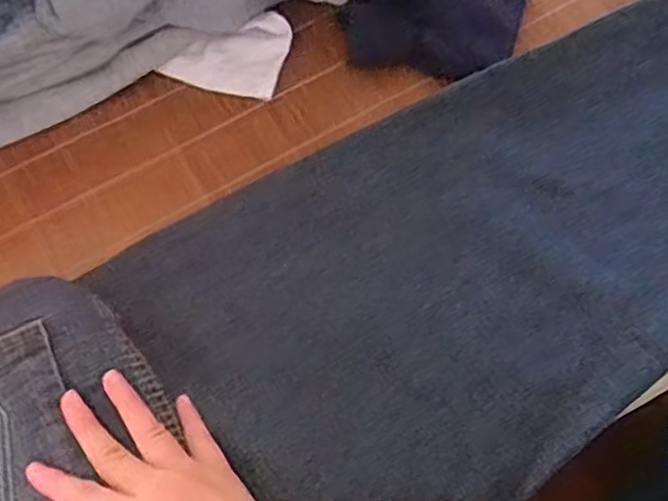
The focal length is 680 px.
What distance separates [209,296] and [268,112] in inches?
6.42

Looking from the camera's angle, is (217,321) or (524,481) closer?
(524,481)

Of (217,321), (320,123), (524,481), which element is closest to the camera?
(524,481)

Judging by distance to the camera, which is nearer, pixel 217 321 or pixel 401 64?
pixel 217 321

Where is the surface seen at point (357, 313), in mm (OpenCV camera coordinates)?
(16, 43, 449)

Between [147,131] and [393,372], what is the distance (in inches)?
10.51

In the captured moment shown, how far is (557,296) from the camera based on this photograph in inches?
17.84

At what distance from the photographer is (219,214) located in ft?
1.551

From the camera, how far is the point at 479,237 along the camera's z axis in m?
0.472

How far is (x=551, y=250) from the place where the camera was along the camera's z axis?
1.526 feet

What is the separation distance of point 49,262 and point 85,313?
95mm

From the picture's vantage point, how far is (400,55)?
55.9 centimetres

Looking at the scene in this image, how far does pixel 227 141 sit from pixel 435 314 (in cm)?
20.8

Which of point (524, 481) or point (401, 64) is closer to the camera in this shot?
point (524, 481)

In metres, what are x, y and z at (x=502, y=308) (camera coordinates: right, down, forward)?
(0.112, 0.040, 0.453)

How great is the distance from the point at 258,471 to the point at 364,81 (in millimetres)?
315

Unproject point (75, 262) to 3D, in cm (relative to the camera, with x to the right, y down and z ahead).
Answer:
(-18.5, 1.0, 48.6)

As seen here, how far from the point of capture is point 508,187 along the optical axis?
0.487 metres

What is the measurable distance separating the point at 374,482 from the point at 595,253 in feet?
0.703

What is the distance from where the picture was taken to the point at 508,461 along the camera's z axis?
406 millimetres

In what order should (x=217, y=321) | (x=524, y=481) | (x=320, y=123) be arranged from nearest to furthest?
(x=524, y=481) → (x=217, y=321) → (x=320, y=123)

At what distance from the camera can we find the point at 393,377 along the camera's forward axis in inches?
16.81

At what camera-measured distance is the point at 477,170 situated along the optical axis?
49.0 cm
